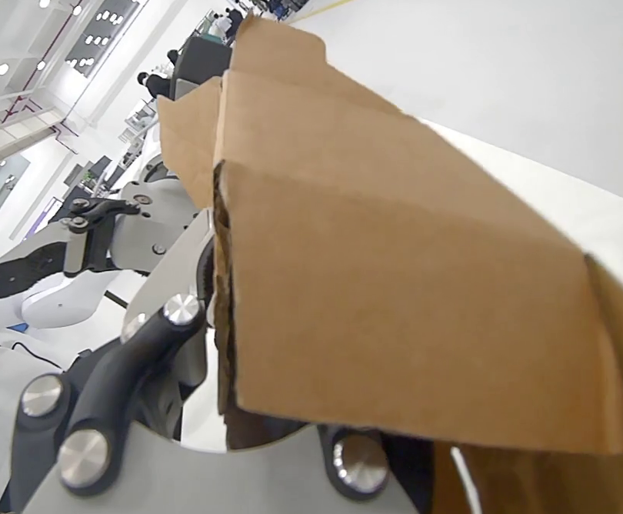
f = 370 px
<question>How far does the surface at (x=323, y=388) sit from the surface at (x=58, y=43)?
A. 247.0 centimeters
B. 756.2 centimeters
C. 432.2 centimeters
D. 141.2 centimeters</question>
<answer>B.</answer>
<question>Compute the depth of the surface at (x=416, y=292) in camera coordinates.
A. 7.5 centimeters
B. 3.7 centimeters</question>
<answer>A.</answer>
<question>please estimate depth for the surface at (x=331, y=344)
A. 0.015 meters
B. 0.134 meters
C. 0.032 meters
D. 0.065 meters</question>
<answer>D.</answer>
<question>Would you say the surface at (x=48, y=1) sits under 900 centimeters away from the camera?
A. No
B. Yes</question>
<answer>B.</answer>
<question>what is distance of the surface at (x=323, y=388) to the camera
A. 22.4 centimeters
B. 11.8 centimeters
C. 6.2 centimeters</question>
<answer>C.</answer>
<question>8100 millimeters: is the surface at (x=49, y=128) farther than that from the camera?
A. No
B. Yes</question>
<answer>A.</answer>
